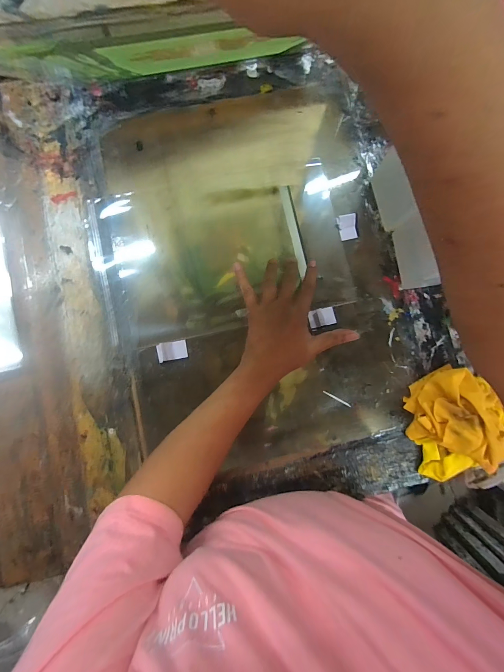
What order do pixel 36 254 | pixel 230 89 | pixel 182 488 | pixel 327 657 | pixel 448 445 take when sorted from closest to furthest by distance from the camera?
pixel 327 657
pixel 182 488
pixel 448 445
pixel 36 254
pixel 230 89

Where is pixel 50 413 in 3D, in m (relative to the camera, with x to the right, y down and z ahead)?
(-0.288, 0.110, 0.412)

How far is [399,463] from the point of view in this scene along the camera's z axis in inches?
16.66

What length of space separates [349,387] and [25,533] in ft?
1.641

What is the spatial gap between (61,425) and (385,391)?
474 mm

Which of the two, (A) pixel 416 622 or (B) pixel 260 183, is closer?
(A) pixel 416 622

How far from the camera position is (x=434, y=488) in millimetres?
1197

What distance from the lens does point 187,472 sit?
1.068 feet

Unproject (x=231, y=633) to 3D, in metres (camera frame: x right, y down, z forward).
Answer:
(-0.013, 0.197, 0.191)

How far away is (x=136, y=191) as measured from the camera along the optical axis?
1.486 feet

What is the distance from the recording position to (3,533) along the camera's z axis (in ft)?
1.295

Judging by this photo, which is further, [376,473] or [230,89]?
[230,89]

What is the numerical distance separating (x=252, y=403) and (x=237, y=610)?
0.670 ft

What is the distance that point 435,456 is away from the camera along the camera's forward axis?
409 mm

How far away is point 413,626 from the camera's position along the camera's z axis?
0.182 meters

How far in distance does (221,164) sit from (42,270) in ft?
1.051

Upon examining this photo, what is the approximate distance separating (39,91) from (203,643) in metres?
0.721

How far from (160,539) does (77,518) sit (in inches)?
7.91

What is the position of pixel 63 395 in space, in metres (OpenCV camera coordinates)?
(-0.272, 0.086, 0.415)

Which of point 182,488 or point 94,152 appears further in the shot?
point 94,152

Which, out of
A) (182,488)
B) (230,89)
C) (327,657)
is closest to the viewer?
(327,657)

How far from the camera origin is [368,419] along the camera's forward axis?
42.8 cm

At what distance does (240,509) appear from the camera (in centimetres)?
36.9
